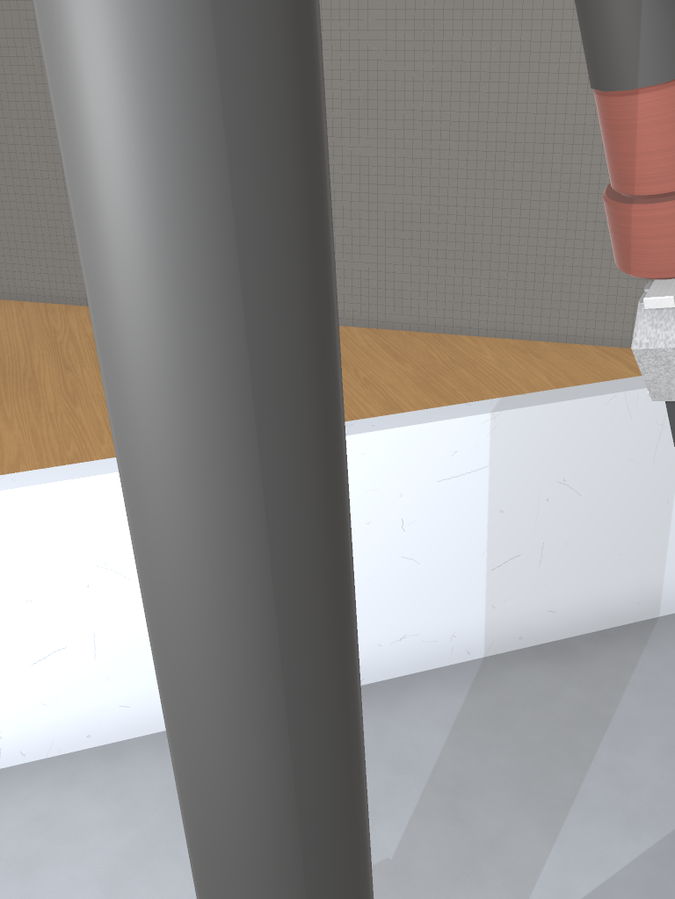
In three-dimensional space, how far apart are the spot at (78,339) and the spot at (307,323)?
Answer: The distance is about 338.0 centimetres.
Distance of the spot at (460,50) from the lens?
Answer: It's 307.8 centimetres away.
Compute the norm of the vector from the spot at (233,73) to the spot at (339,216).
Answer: That's roughly 326.9 centimetres.
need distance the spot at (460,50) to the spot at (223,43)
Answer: 310.7 centimetres
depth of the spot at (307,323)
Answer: Estimated at 23.4 centimetres.
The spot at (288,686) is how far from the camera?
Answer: 27.4 centimetres, roughly.
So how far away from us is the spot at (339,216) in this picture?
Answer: Roughly 339.7 centimetres.
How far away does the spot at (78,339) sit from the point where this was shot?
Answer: Looks like 348.6 centimetres.
